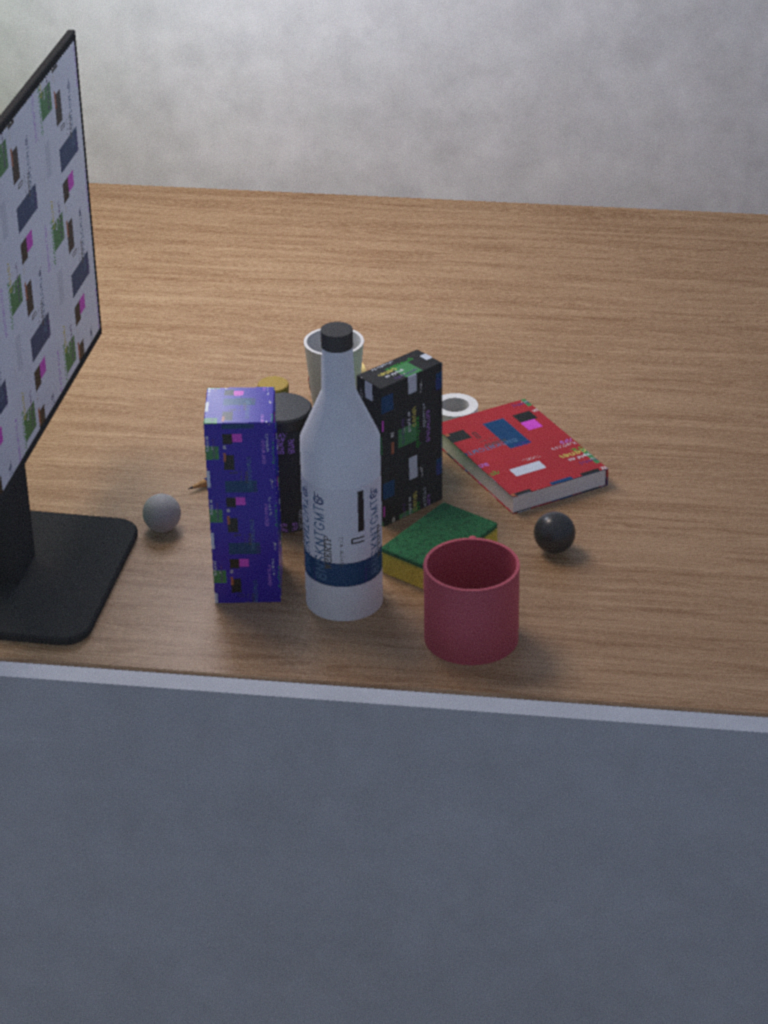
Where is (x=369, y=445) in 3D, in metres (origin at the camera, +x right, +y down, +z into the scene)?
(-0.014, -0.062, 2.242)

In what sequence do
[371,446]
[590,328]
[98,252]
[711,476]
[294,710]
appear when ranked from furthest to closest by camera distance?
[98,252], [590,328], [711,476], [371,446], [294,710]

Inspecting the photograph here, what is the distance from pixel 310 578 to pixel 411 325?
0.605 m

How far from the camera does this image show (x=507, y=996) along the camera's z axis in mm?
2100

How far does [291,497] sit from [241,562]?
0.425ft

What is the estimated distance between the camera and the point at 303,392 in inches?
106.86

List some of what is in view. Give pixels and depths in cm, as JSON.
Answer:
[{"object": "bottle", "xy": [341, 490], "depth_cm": 225.0}, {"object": "box", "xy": [243, 494], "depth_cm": 229.2}]

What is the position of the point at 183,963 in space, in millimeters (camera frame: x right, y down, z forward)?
(-179, 403, 2134)

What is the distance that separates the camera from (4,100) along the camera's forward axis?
315.9cm

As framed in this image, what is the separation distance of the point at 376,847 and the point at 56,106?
0.809 metres

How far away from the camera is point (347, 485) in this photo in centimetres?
224.8

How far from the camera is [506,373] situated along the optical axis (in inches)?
108.04

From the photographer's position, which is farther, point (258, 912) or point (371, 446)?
point (371, 446)

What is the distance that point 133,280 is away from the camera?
2.959 m

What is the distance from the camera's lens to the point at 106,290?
2937mm

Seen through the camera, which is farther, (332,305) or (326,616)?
(332,305)

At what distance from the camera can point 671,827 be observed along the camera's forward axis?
197.3 centimetres

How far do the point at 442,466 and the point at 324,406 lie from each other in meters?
0.295
